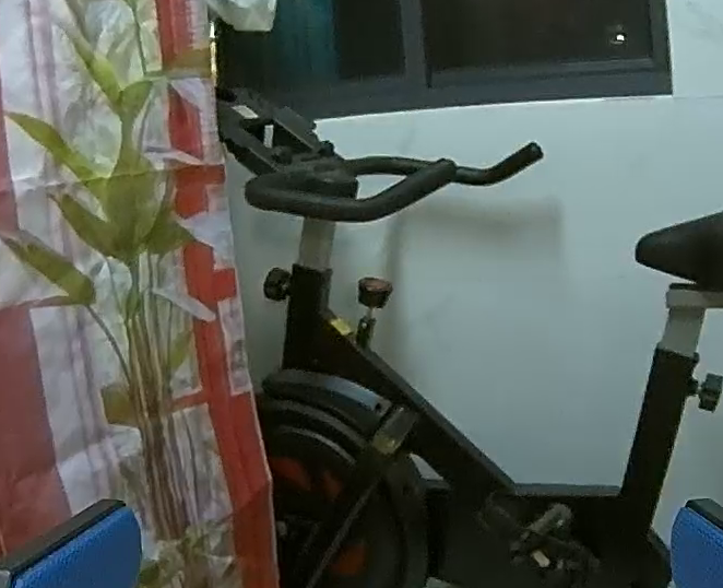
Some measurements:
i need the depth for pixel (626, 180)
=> About 1.3 m.
